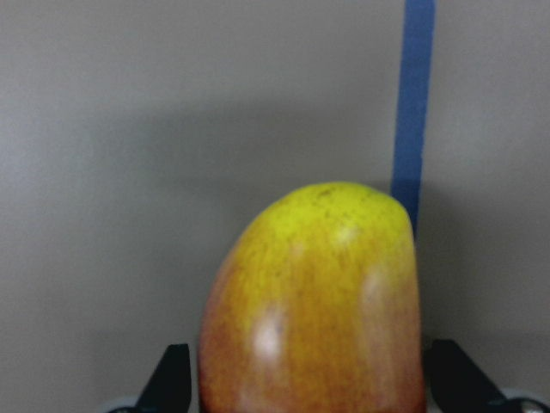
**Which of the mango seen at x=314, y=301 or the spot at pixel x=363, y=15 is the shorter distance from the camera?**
The mango seen at x=314, y=301.

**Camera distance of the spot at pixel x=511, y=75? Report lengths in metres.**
0.134 m.

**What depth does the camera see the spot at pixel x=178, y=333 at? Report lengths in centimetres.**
15.3 cm.

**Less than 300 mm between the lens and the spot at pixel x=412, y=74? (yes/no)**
Yes.

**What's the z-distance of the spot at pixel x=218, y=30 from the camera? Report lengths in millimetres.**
137 mm.

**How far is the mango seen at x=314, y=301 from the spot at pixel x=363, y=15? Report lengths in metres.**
0.096 m.

